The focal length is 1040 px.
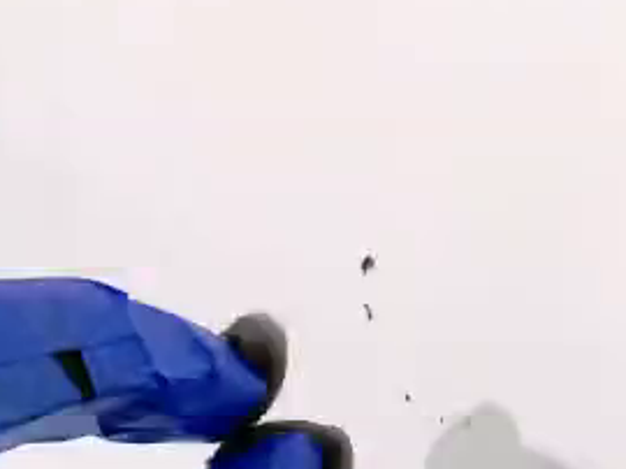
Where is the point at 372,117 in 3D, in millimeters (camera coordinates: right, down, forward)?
(11, -22, 201)

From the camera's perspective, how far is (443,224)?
0.17m

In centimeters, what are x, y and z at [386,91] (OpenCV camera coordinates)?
(1.4, -2.6, 19.8)

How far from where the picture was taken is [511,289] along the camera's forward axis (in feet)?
0.51

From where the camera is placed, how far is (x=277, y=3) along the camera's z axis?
0.24m

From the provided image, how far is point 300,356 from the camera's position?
0.21m

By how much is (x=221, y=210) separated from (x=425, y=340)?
0.305 ft

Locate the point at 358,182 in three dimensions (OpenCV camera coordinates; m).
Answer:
(0.009, -0.010, 0.201)

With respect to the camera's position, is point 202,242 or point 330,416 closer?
point 330,416

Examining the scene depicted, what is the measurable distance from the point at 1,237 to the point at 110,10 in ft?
0.40

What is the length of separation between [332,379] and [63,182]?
0.20 m

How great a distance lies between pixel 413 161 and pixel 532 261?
0.127 feet

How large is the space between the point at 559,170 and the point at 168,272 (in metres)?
0.15

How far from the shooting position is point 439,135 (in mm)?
180

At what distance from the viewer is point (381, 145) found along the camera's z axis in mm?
196

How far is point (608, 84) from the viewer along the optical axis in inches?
5.75

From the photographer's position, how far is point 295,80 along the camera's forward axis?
0.760 ft

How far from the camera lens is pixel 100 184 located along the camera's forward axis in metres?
0.33

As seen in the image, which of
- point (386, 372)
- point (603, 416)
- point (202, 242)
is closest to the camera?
point (603, 416)

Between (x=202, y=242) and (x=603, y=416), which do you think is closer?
(x=603, y=416)

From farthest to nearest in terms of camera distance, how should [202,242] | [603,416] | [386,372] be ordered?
[202,242] > [386,372] > [603,416]

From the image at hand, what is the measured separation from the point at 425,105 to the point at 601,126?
0.04 meters

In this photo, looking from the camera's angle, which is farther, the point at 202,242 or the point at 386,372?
the point at 202,242
